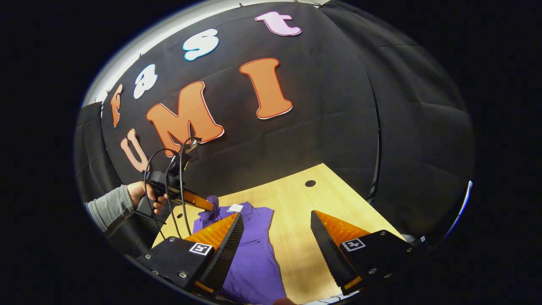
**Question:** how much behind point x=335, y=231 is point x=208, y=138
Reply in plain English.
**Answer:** It's 459 millimeters farther away.

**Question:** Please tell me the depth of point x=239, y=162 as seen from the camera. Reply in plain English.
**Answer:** Somewhere near 660 millimeters.

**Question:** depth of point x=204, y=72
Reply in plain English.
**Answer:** Close to 405 millimeters.

